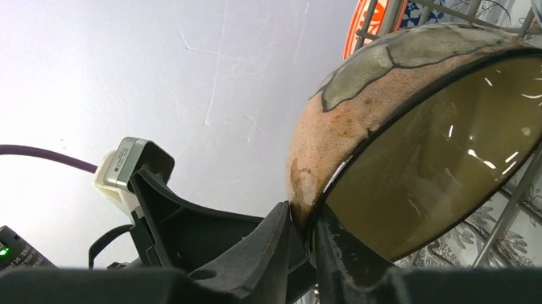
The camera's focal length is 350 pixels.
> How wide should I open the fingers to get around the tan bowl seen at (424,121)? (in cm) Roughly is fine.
10 centimeters.
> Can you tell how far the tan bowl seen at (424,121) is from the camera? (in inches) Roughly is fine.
7 inches.
